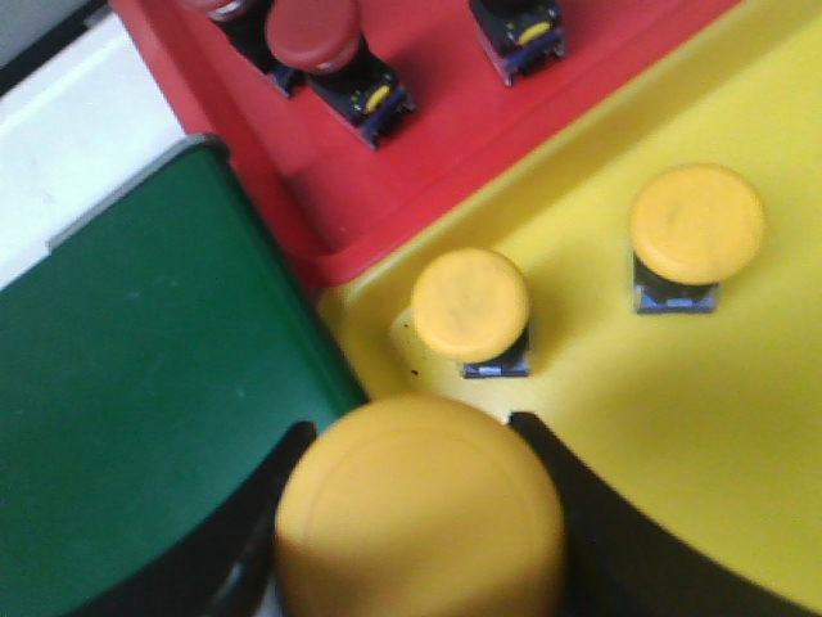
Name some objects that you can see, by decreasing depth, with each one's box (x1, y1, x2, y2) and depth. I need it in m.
yellow bin: [321, 0, 822, 613]; 0.246 m
red push button: [266, 0, 361, 75]; 0.240 m

